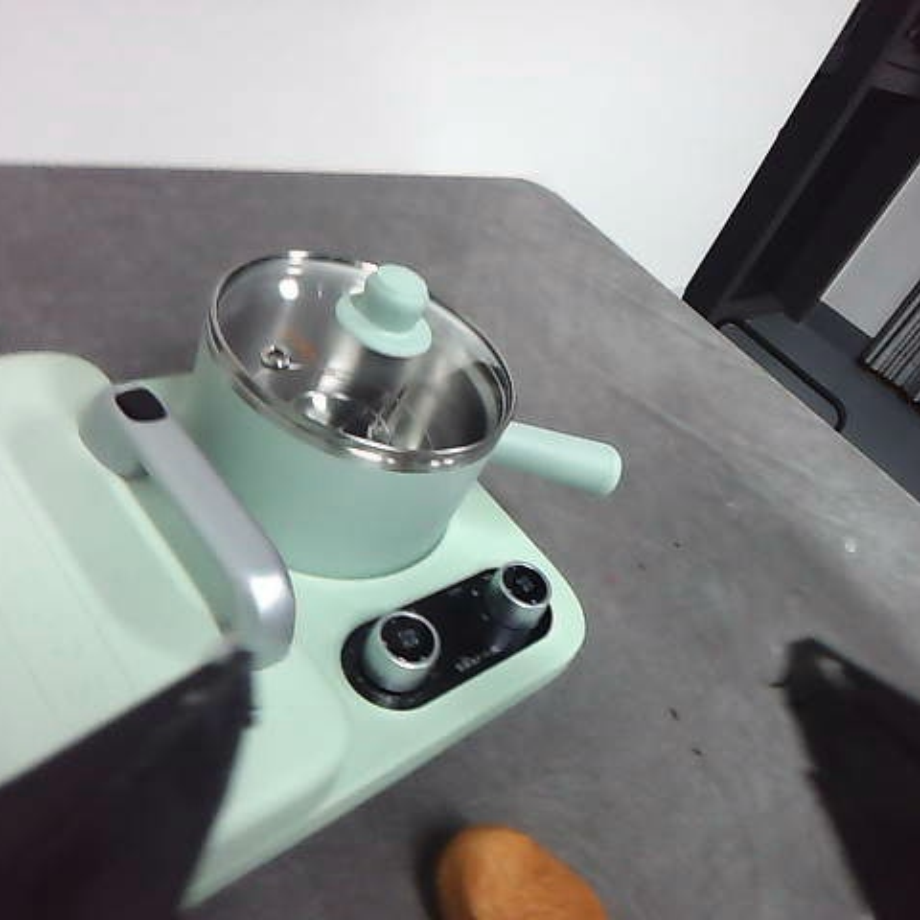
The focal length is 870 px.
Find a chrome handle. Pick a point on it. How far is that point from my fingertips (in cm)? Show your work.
Where the fingertips would meet: at (529, 669), depth ≈ 12.3 cm
Chrome handle: at (127, 430), depth ≈ 35.6 cm
Forward = object depth - fingertip depth = 35.6 - 12.3 = 23.3 cm
Right of the fingertips ≈ -16.2 cm
Down from the fingertips ≈ -4.2 cm
Total distance = √(forward² + right² + down²) = √(23.3² + (-16.2)² + (-4.2)²) = 28.7 cm
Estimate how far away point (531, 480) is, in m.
0.666
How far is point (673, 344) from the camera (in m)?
0.959
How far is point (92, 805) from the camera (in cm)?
8.5
